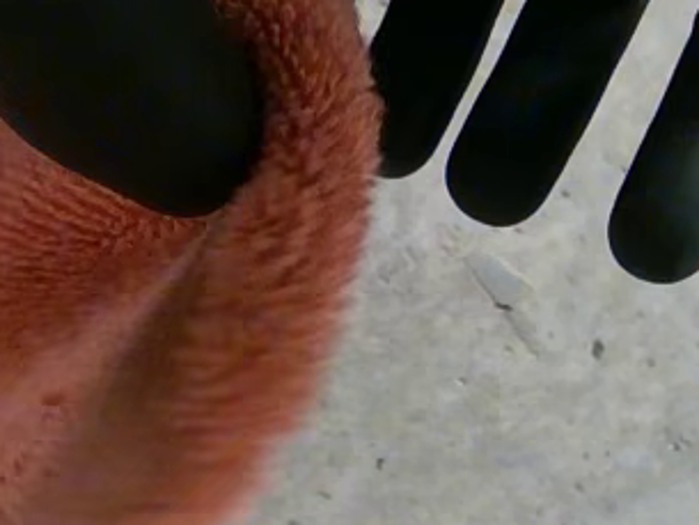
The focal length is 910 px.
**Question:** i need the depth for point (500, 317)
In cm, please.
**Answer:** Around 55.2 cm

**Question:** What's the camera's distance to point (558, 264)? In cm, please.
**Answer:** Around 56.1 cm

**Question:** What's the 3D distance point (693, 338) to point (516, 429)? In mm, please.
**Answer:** Around 127 mm

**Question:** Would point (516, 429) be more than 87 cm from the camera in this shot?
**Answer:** No

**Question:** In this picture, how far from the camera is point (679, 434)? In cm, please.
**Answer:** Around 53.8 cm

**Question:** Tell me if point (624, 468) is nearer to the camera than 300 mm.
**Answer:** No

